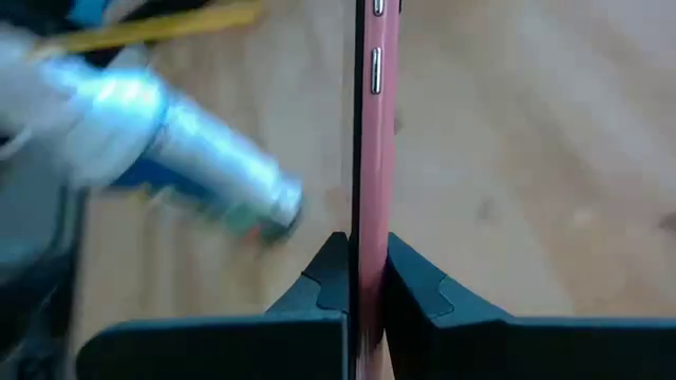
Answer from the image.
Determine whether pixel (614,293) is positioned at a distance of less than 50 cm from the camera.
Yep.

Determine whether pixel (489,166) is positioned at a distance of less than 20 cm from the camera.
Nope.

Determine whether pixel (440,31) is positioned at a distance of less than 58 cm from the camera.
Yep.

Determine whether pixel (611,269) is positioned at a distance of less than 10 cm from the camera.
Nope.

